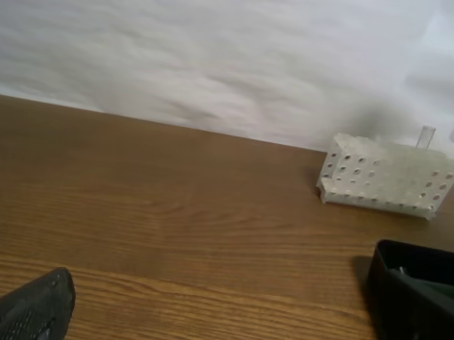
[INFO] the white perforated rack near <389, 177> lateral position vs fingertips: 22.3 cm to the right
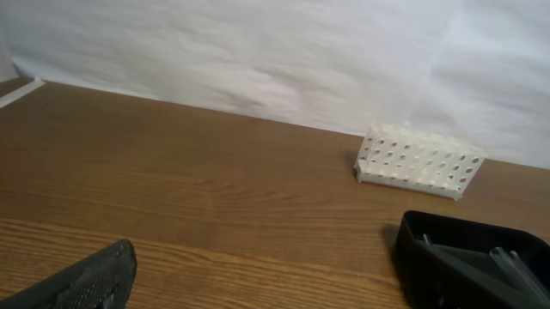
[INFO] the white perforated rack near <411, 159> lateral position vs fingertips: 21.4 cm to the right
